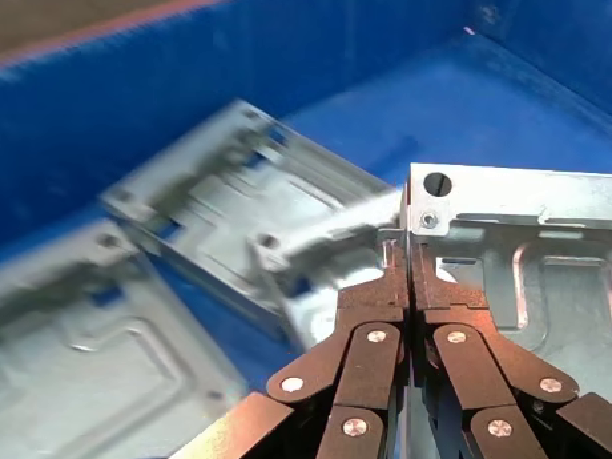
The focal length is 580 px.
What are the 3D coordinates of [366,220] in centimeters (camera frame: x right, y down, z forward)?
(3.2, -0.5, 29.6)

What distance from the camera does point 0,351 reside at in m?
0.260

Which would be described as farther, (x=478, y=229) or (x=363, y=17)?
(x=363, y=17)

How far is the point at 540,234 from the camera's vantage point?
171 mm

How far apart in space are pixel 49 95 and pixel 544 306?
0.768 ft

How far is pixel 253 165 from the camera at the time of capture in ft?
1.155

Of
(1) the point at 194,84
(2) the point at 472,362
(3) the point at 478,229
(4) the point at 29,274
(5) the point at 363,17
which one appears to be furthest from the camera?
(5) the point at 363,17

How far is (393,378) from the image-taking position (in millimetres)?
102

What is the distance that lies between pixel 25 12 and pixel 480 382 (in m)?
0.513

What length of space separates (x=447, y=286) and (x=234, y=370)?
152mm

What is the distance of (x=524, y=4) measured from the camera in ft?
1.454

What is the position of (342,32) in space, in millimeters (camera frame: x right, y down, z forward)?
(25, -128, 384)

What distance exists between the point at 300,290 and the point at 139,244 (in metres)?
0.085

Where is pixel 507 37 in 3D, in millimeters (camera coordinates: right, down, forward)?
(165, -157, 464)

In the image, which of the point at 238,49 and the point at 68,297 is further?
the point at 238,49

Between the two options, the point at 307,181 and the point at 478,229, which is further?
the point at 307,181

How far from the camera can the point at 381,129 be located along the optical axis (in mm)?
394

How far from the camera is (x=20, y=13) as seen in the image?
493 mm

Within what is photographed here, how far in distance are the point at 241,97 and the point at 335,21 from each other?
0.080m

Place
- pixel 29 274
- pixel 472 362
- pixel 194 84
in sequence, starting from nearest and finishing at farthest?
1. pixel 472 362
2. pixel 29 274
3. pixel 194 84

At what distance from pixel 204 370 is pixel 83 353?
0.053 metres

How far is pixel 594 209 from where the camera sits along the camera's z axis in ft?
0.533

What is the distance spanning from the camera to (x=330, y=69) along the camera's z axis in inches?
15.55
